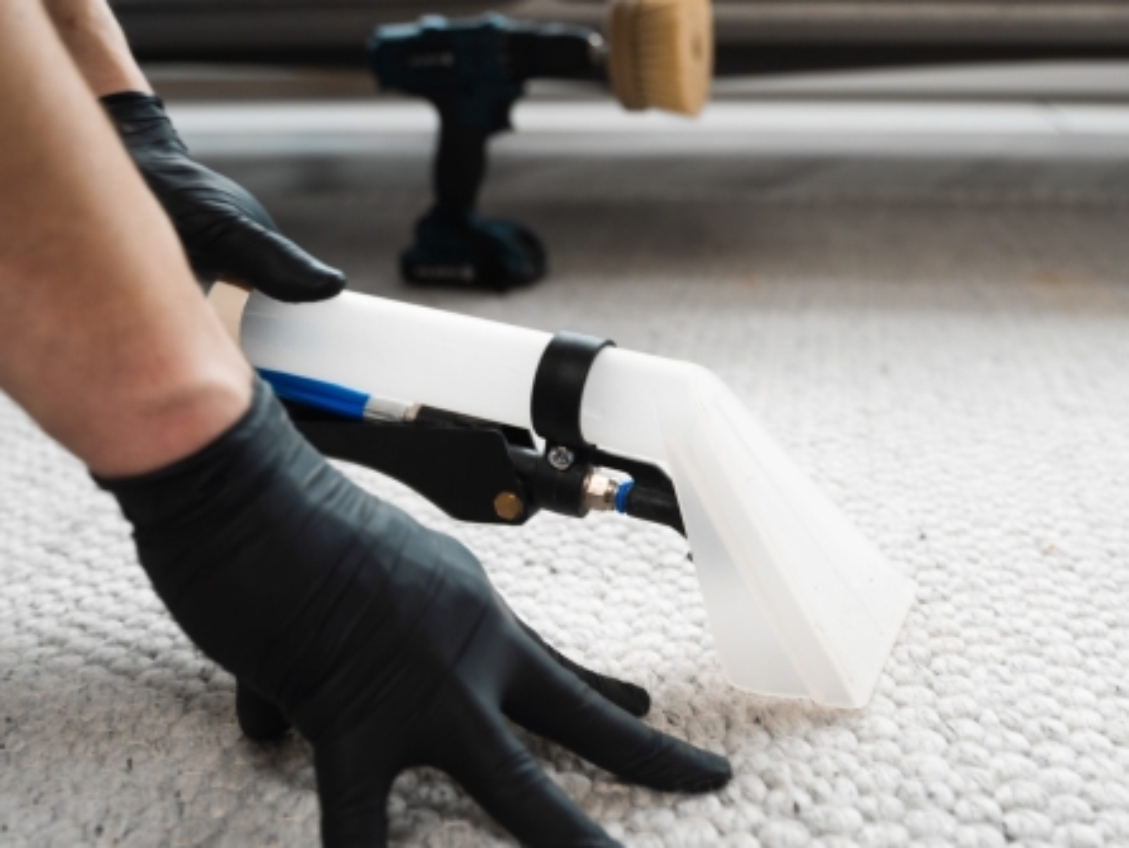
Estimate the distance from the camera to the carpet cleaning extractor wand at x=592, y=463. I need it in meters. Tell me briefly.
Close to 0.422 m.
Give me the depth of the cordless drill. I need it in meters. Tell me briefly.
About 0.837 m from the camera.
